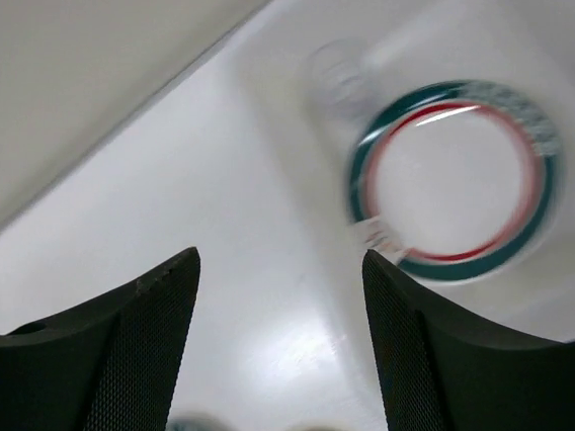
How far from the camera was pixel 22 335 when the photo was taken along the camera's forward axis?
0.071 meters

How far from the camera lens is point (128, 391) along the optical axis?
0.089 metres

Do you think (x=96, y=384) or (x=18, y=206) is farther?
(x=18, y=206)

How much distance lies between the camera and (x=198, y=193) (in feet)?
1.794

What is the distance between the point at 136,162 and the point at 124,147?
0.040 meters

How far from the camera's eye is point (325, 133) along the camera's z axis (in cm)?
46.9

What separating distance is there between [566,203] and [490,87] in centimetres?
13.4

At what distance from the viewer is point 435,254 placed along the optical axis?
0.393 meters

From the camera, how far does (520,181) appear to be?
367 millimetres

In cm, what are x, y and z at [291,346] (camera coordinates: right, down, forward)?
(0.4, 15.0, 45.8)

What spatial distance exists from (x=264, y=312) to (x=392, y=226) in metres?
0.183

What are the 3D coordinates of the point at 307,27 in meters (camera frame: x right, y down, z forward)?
(0.025, -0.238, 0.495)

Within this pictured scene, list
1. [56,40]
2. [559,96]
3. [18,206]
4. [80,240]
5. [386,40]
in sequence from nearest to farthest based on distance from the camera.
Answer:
[559,96] → [386,40] → [56,40] → [80,240] → [18,206]

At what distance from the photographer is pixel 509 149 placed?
0.375 meters

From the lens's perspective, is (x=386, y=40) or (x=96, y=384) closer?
(x=96, y=384)

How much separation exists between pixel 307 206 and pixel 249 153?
11.2 cm

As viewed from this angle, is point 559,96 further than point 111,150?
No

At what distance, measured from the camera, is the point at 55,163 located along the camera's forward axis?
2.296 ft

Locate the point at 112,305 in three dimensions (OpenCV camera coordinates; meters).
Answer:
(-0.040, 0.020, 0.092)

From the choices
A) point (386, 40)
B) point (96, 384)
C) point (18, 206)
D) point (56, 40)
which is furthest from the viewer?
point (18, 206)

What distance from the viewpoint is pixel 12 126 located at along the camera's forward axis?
0.595 metres

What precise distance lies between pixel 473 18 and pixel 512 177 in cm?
17.5

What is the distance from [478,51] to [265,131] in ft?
0.844
